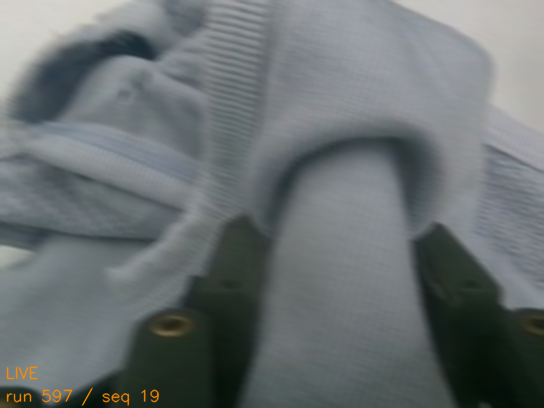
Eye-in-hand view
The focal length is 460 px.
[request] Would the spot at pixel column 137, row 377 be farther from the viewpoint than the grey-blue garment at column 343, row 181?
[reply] no
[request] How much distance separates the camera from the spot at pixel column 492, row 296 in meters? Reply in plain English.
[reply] Maybe 0.075 m.
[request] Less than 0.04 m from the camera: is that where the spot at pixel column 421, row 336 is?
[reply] no
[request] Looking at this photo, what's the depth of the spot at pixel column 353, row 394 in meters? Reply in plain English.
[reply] The spot at pixel column 353, row 394 sits about 0.069 m away.
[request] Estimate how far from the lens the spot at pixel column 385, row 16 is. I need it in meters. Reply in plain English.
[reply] The camera is 0.092 m from the spot at pixel column 385, row 16.
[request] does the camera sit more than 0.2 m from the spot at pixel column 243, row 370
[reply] no
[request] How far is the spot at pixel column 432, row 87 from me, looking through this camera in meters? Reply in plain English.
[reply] Looks like 0.092 m.
